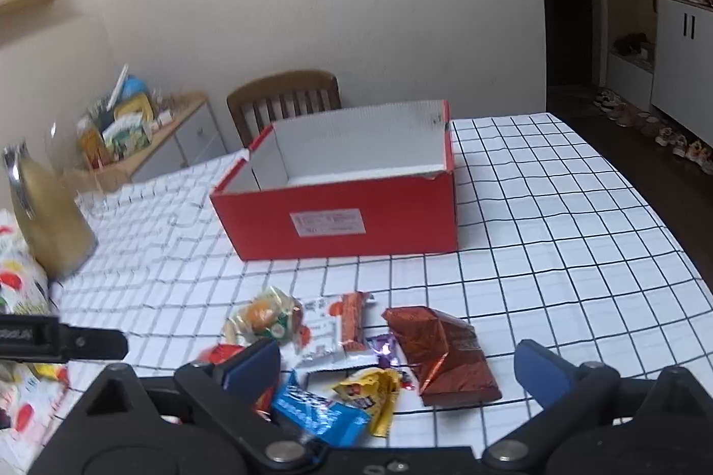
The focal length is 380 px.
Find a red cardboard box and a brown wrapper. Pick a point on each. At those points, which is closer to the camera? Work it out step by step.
Red cardboard box: pixel (360, 181), depth ~ 36.5 cm
Brown wrapper: pixel (442, 351), depth ~ 26.2 cm
Comparison: 26.2 < 36.5
Answer: brown wrapper
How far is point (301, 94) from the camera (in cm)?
124.1
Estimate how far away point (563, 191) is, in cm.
48.3
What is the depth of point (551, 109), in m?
2.44
